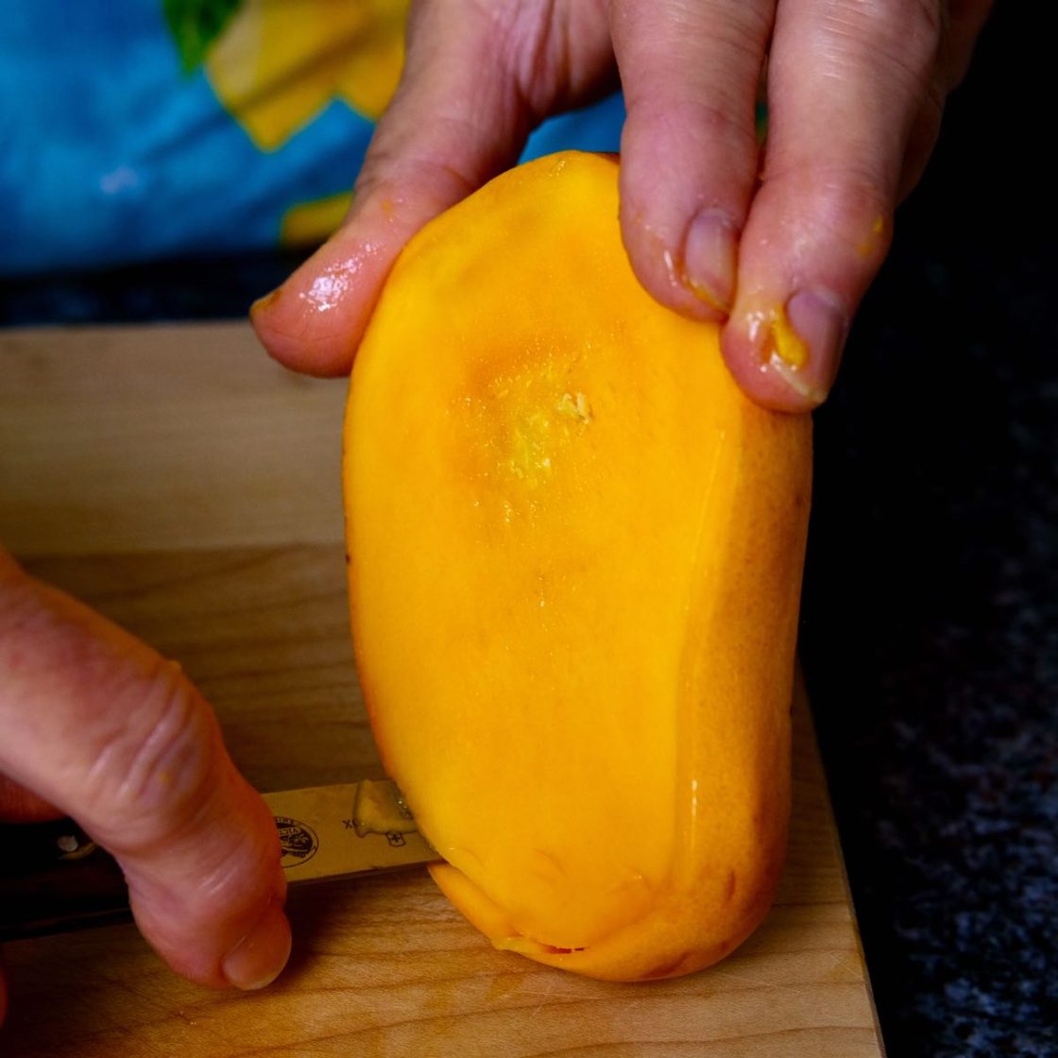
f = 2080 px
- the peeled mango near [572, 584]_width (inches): 2.2
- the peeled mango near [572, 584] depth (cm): 25.8
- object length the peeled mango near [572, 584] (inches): 4.0
